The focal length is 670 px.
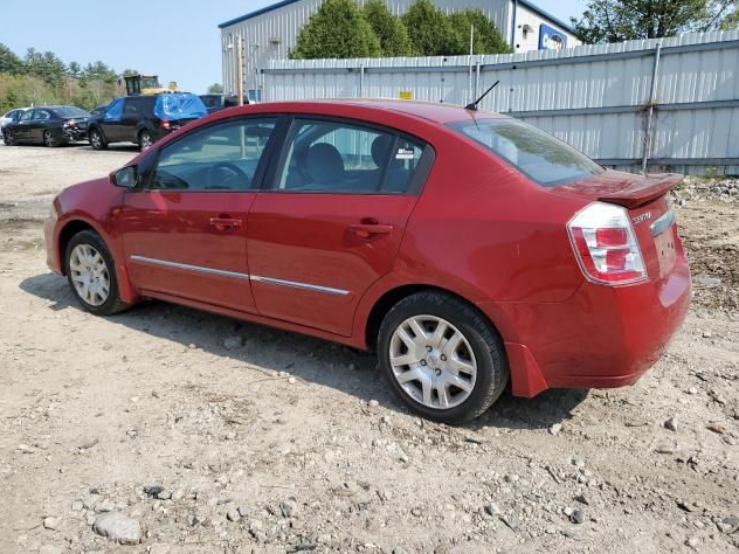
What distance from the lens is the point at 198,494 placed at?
2902 millimetres

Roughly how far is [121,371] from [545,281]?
8.89ft

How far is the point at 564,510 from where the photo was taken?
280cm

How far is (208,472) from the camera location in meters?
3.08

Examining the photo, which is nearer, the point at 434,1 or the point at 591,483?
the point at 591,483

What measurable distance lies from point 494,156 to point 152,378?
243cm

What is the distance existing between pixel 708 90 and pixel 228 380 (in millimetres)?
11037

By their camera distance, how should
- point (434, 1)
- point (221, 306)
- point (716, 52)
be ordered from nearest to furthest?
point (221, 306) < point (716, 52) < point (434, 1)

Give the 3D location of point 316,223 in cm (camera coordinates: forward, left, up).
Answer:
(367, 29, 29)

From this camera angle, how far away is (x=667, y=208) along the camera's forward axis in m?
3.57

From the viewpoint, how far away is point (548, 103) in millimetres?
13594

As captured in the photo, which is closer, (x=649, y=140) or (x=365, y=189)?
(x=365, y=189)

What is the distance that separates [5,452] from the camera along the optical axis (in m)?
3.24

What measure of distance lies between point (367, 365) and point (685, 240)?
484 cm

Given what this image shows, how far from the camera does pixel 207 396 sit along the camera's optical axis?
3.84 m

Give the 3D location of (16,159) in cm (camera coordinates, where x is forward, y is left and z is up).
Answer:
(1972, 1044, 348)

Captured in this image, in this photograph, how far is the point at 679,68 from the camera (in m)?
12.0

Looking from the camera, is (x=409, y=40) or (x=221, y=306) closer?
(x=221, y=306)

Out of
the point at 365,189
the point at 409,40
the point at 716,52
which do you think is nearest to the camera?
the point at 365,189

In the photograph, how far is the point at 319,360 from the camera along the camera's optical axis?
4.33 meters

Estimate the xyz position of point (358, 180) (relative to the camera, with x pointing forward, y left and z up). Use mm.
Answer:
(3652, 61, 529)

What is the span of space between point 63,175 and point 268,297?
13042 mm

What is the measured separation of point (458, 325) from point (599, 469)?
93 centimetres
